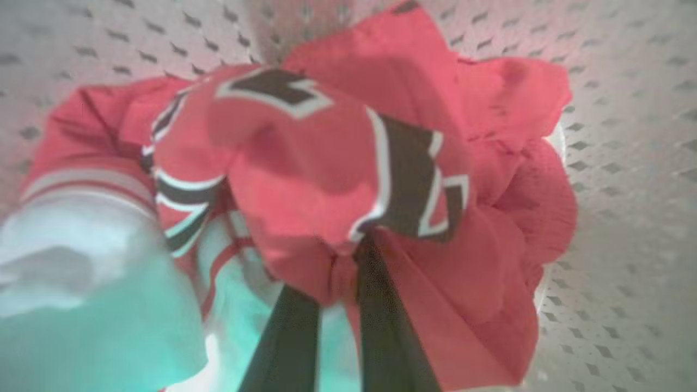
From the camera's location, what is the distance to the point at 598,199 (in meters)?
0.205

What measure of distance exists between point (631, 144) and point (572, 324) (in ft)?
0.525

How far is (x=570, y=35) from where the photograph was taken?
175 mm

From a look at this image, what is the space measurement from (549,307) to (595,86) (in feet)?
0.590

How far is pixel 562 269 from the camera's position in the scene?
0.709ft

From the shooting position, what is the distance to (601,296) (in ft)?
0.745

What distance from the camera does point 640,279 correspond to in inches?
8.95

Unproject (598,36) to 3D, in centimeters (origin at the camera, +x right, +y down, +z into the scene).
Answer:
(17.6, -10.6, 17.7)

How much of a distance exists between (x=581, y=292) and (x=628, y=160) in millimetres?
116

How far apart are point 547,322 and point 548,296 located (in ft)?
0.087

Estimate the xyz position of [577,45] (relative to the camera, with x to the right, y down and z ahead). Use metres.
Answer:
(0.160, -0.098, 0.177)

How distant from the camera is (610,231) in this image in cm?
21.3

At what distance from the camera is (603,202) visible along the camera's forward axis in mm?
206

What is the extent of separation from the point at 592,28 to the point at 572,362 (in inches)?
11.26

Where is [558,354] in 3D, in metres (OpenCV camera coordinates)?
(0.196, 0.153, 0.237)

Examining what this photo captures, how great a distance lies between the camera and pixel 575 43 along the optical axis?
177 millimetres

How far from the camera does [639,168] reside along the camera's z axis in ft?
0.663
